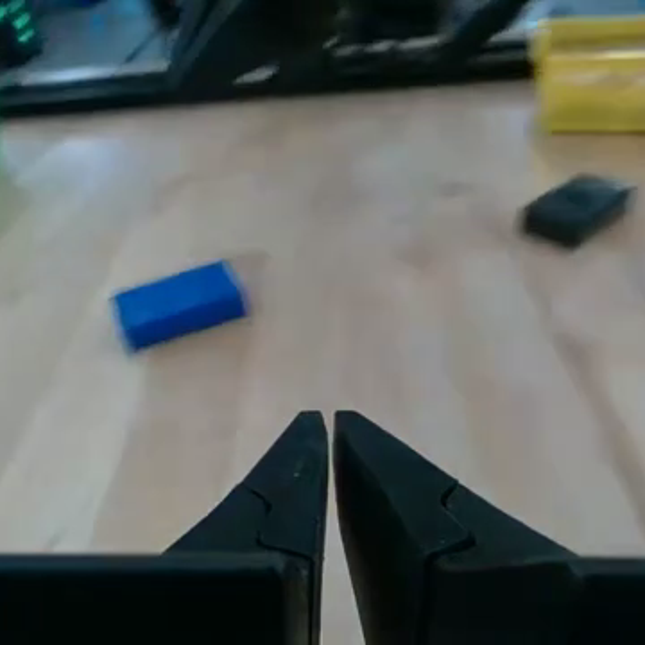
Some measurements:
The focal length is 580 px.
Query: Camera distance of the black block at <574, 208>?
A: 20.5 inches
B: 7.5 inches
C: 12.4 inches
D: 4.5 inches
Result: C
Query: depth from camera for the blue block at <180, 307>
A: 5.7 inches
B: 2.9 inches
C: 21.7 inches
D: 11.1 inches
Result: D
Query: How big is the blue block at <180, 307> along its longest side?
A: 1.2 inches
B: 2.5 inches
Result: B
